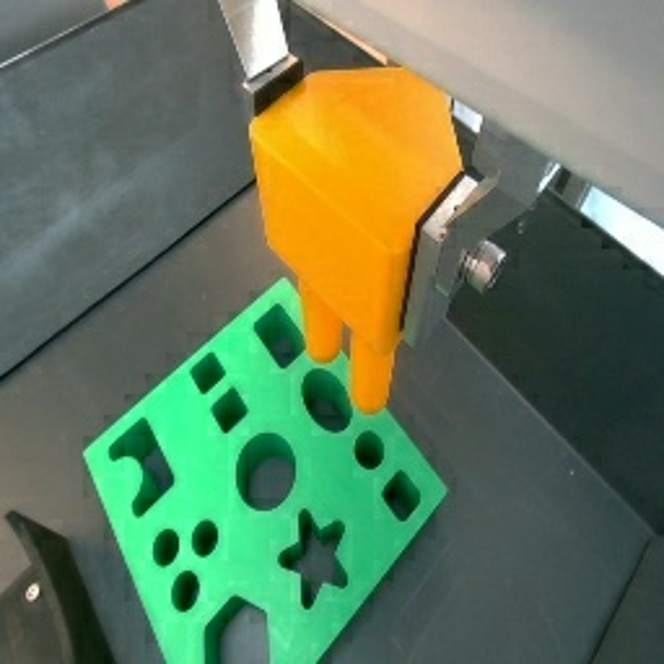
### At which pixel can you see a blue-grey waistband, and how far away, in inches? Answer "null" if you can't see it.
null

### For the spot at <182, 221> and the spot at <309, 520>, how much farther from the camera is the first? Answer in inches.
approximately 7.2 inches

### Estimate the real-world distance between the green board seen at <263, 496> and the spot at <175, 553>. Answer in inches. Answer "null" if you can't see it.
approximately 3.3 inches

